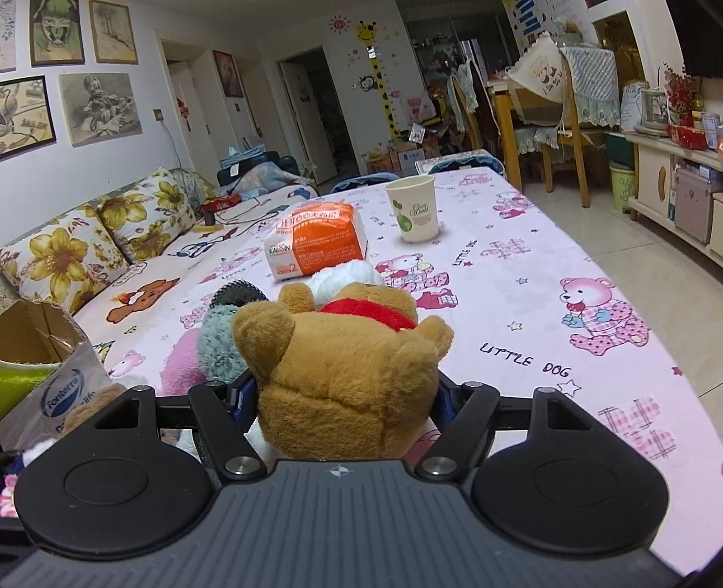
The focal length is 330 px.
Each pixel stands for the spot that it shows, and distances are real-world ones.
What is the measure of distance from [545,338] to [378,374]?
0.12m

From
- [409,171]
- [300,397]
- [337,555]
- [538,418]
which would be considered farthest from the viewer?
[409,171]

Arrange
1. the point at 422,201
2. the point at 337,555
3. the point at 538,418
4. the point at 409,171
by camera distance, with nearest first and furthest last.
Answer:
the point at 337,555
the point at 538,418
the point at 422,201
the point at 409,171

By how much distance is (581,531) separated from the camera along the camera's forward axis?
0.107ft

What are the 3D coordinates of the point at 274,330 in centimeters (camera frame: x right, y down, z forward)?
(-2.1, 1.1, 10.3)

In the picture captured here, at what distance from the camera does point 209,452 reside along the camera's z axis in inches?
2.46

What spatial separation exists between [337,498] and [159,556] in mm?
31

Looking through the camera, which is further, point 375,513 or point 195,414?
point 195,414

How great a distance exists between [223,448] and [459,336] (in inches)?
5.86

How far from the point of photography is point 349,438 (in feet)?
0.31

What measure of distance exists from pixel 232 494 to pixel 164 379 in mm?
160

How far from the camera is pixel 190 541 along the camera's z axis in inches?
1.44

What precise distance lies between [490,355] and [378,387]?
0.10 meters

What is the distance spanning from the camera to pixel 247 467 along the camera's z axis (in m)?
0.06

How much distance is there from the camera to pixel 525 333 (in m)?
0.17

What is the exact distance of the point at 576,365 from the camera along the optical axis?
132 mm

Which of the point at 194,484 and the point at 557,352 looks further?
the point at 557,352

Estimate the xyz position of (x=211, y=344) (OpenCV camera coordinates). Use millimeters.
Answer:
(-62, 24, 153)

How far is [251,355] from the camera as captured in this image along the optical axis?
0.339ft

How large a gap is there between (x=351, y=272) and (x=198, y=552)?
0.17 meters

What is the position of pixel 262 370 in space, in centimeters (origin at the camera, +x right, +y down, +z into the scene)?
(-2.5, 2.4, 10.4)

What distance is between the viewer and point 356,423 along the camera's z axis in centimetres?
9.4

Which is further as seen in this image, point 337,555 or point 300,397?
point 300,397
